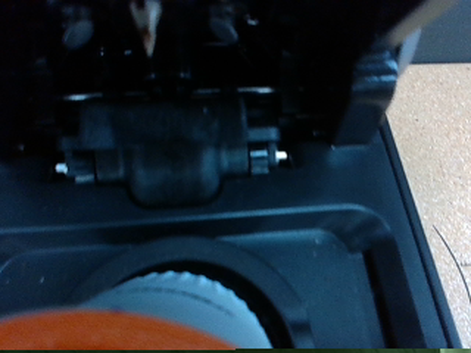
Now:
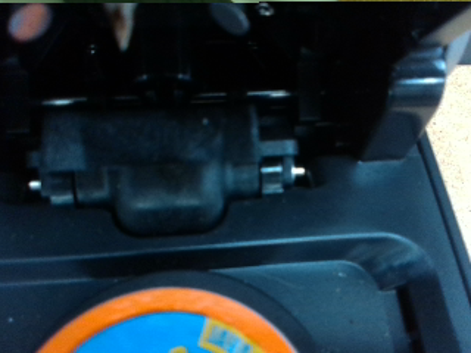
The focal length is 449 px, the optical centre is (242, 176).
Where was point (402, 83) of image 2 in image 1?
[362, 80]
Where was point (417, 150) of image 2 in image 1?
[380, 138]
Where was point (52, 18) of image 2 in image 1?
[93, 29]
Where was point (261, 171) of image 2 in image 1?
[250, 155]
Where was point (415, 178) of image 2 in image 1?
[378, 160]
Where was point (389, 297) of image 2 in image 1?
[356, 259]
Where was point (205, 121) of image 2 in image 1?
[205, 110]
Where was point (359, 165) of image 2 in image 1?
[332, 150]
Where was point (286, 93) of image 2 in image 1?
[270, 89]
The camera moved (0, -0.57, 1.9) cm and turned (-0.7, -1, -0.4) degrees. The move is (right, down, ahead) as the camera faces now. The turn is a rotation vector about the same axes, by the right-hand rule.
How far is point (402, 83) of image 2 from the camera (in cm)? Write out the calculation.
Match in image 1: (362, 80)
Lens distortion: small
Without the rotation = (362, 80) rotated by (0.7, 1, 0.4) degrees = (371, 75)
Parallax in x = 371 − 402 = -31 px
Pixels from centre = 371 − 242 = 129 px
Depth = (focal length × move right − pixels from centre × move ahead) / parallax = (449 × 0 − 129 × 1.9) / (-31) = (0 − 245.1) / (-31) = -245.1 / (-31) = 7.9 cm
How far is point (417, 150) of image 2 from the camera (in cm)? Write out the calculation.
Match in image 1: (380, 138)
Lens distortion: small
Without the rotation = (380, 138) rotated by (0.7, 1, 0.4) degrees = (389, 133)
Parallax in x = 389 − 417 = -28 px
Pixels from centre = 389 − 242 = 147 px
Depth = (focal length × move right − pixels from centre × move ahead) / parallax = (449 × 0 − 147 × 1.9) / (-28) = (0 − 279.3) / (-28) = -279.3 / (-28) = 10.0 cm
